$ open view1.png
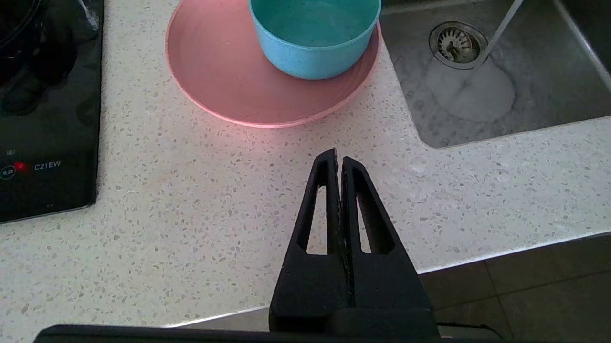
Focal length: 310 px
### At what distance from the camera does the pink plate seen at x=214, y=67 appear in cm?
29.8

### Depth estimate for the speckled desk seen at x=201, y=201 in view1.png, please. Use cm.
26.7

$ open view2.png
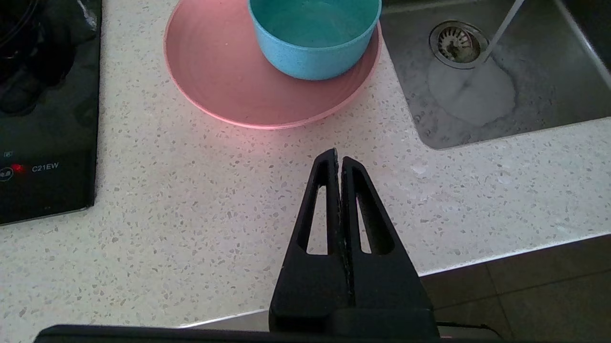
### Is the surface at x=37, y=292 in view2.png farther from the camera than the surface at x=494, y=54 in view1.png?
no

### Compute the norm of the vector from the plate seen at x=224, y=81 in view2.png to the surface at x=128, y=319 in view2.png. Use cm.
21.5

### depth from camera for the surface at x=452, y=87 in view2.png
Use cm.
30.7

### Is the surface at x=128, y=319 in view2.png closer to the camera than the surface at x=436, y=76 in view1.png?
yes

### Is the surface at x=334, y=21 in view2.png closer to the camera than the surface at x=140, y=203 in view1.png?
no

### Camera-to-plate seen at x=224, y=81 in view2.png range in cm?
29.1

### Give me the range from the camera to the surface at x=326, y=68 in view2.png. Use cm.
27.2

